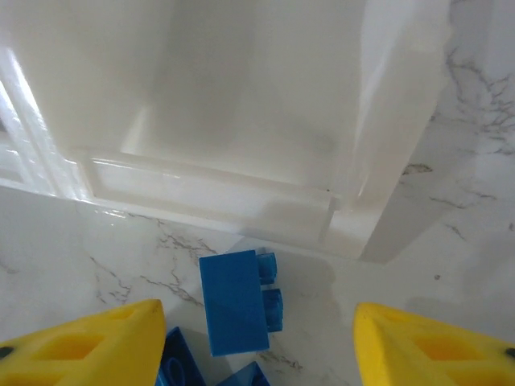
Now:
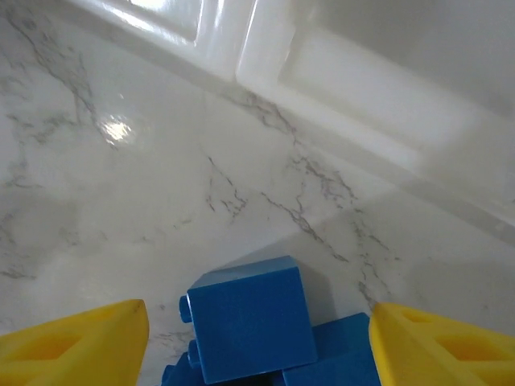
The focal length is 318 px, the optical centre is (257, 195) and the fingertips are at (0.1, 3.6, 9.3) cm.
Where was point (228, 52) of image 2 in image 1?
[50, 185]
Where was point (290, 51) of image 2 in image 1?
[88, 178]
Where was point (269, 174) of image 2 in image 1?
[144, 257]
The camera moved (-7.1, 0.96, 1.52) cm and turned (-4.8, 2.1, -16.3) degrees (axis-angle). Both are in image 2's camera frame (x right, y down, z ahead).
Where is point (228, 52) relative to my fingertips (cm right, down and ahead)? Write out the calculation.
Same point in image 1: (50, 185)
Lens distortion: small
Corrected for the turn = (50, 185) rotated by (4.8, -2.1, 16.3) degrees = (46, 96)
Shift in x = 46 − 228 = -182 px
Pixels from centre = 46 − 257 = -211 px
Depth = (focal length × move right − pixels from centre × move ahead) ÷ shift = (318 × (-7.1) − (-211) × 1.52) ÷ (-182) = (-2257.8 − (-320.72)) ÷ (-182) = -1937.08 ÷ (-182) = 10.6 cm
Right of the camera = (x − centre x) × depth ÷ focal length = (228 − 257) × 10.6 ÷ 318 = -1.0 cm
Down from the camera = (y − centre y) × depth ÷ focal length = (52 − 195) × 10.6 ÷ 318 = -4.8 cm
Offset = (right, down, depth) − fingertips = (-1.0, -4.8, 10.6) − (0.1, 3.6, 9.3) = (-1.1, -8.4, 1.3) cm
Between the fingers? no
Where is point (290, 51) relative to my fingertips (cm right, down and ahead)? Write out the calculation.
Same point in image 1: (88, 178)
Lens distortion: small
Corrected for the turn = (88, 178) rotated by (4.8, -2.1, 16.3) degrees = (86, 101)
Shift in x = 86 − 290 = -204 px
Pixels from centre = 86 − 257 = -171 px
Depth = (focal length × move right − pixels from centre × move ahead) ÷ shift = (318 × (-7.1) − (-171) × 1.52) ÷ (-204) = (-2257.8 − (-259.92)) ÷ (-204) = -1997.88 ÷ (-204) = 9.8 cm
Right of the camera = (x − centre x) × depth ÷ focal length = (290 − 257) × 9.8 ÷ 318 = 1.0 cm
Down from the camera = (y − centre y) × depth ÷ focal length = (51 − 195) × 9.8 ÷ 318 = -4.4 cm
Offset = (right, down, depth) − fingertips = (1.0, -4.4, 9.8) − (0.1, 3.6, 9.3) = (0.9, -8.0, 0.5) cm
Between the fingers? no
